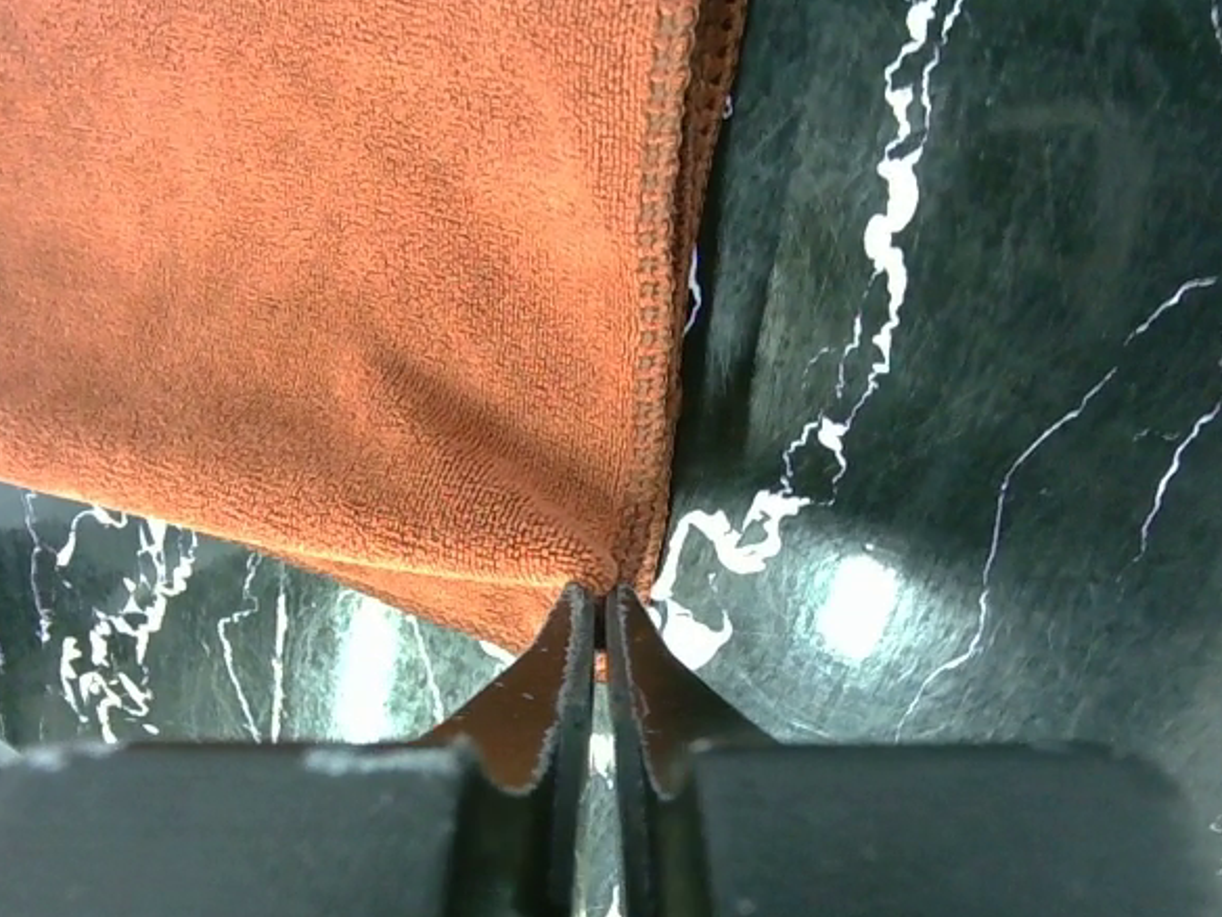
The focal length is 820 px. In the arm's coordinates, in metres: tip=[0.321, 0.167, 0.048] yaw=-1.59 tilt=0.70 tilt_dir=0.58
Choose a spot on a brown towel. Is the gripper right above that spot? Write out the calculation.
Brown towel: at (310, 271)
Where the gripper would land: (648, 561)
Error right in the image ~ -0.090 m
Error up in the image ~ 0.056 m
Image right, in the arm's axes = (cos(yaw), sin(yaw)) = (cos(-1.59), sin(-1.59)) = (-0.019, -1.000)
Image up, in the arm's axes = (-sin(yaw), cos(yaw)) = (1.000, -0.019)
Move = error right * image right + error up * image up = -0.090 * (-0.019, -1.000) + 0.056 * (1.000, -0.019) = (0.058, 0.089) m
New position = tip + move = (0.321, 0.167) + (0.058, 0.089) = (0.379, 0.256) m
Distance to move = sqrt(0.058**2 + 0.089**2) = 0.106 m
Lined up (within 0.02 m)? 0.106 >= 0.02, so no
